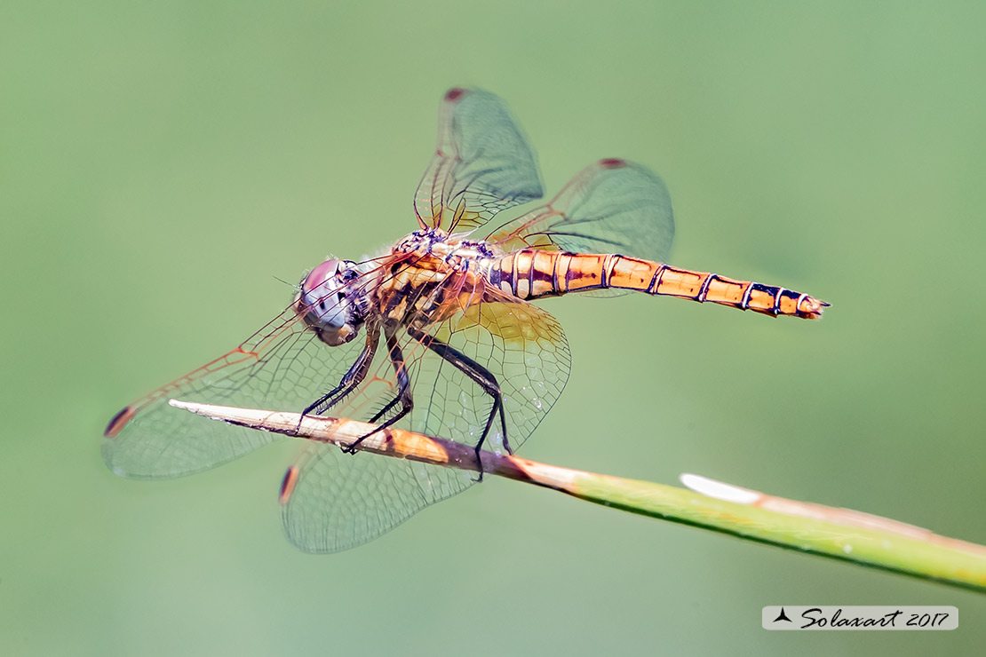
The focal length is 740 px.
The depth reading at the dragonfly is 49 millimetres.
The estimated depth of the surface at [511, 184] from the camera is 57 millimetres.
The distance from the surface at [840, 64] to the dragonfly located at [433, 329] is 38 millimetres.
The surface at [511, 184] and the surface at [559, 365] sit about 17 millimetres from each other.
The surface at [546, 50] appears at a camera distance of 63 millimetres.
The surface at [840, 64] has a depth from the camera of 57 millimetres.
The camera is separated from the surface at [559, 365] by 46 millimetres.
